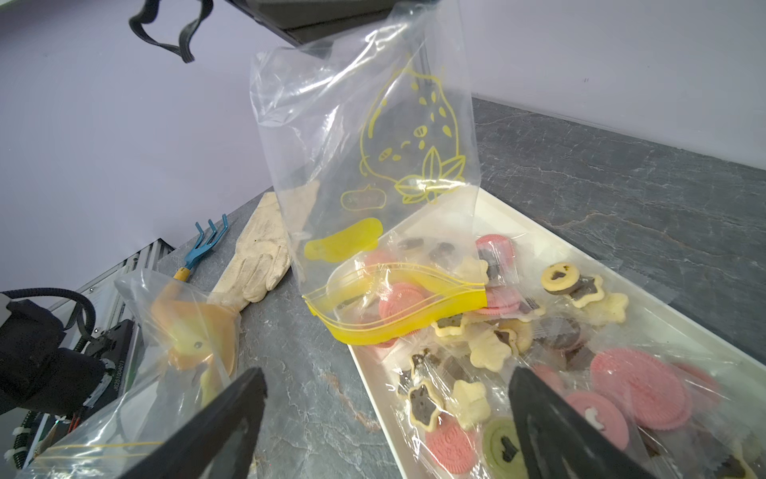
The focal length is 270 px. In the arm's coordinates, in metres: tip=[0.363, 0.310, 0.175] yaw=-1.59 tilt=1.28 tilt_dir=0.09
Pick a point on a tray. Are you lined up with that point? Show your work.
Tray: pixel (660, 321)
Spot straight below the gripper: (449, 456)
Offset right in the picture ≈ 0.166 m
Offset up in the picture ≈ 0.067 m
Picture right, in the arm's axes = (cos(yaw), sin(yaw)) = (cos(-1.59), sin(-1.59)) = (-0.019, -1.000)
Picture up, in the arm's axes = (-sin(yaw), cos(yaw)) = (1.000, -0.019)
Move = offset right × picture right + offset up × picture up = 0.166 × (-0.019, -1.000) + 0.067 × (1.000, -0.019) = (0.064, -0.167) m
Target = tip + move = (0.363, 0.310) + (0.064, -0.167) = (0.427, 0.143) m
Distance to move = √(0.064² + (-0.167)²) = 0.179 m
Lined up (within 0.02 m)? 0.179 ≥ 0.02, so no
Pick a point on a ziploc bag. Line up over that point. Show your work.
Ziploc bag: pixel (190, 330)
Spot straight below the gripper: (449, 456)
Offset right in the picture ≈ -0.264 m
Offset up in the picture ≈ 0.107 m
Picture right, in the arm's axes = (cos(yaw), sin(yaw)) = (cos(-1.59), sin(-1.59)) = (-0.019, -1.000)
Picture up, in the arm's axes = (-sin(yaw), cos(yaw)) = (1.000, -0.019)
Move = offset right × picture right + offset up × picture up = -0.264 × (-0.019, -1.000) + 0.107 × (1.000, -0.019) = (0.112, 0.262) m
Target = tip + move = (0.363, 0.310) + (0.112, 0.262) = (0.475, 0.572) m
Distance to move = √(0.112² + 0.262²) = 0.285 m
Lined up before moving (within 0.02 m)? 0.285 ≥ 0.02, so no
